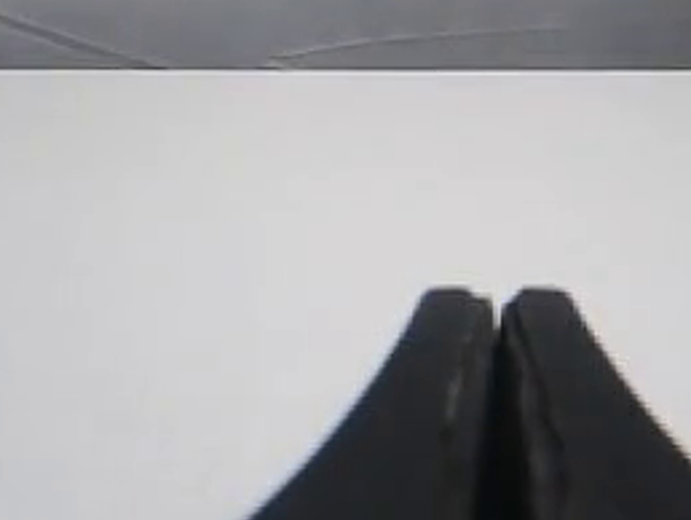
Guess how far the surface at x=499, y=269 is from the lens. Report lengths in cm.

54.6 cm

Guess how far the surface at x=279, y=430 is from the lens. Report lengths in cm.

46.1 cm

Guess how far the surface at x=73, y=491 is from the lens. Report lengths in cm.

43.8 cm

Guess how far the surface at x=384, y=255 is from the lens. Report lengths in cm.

55.5 cm

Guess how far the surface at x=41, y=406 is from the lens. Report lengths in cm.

47.3 cm

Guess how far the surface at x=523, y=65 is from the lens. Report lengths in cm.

81.8 cm

